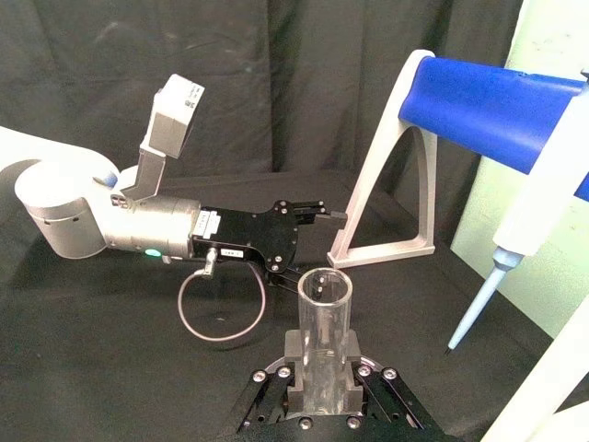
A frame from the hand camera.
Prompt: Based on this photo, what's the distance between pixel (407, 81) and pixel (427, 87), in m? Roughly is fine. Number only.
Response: 0.03

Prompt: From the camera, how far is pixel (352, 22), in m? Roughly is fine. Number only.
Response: 0.69

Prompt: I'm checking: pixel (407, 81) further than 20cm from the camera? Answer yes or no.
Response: Yes

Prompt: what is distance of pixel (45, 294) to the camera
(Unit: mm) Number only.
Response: 426

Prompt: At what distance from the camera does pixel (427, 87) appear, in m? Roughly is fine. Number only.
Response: 0.38

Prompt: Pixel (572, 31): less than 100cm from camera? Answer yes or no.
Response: Yes

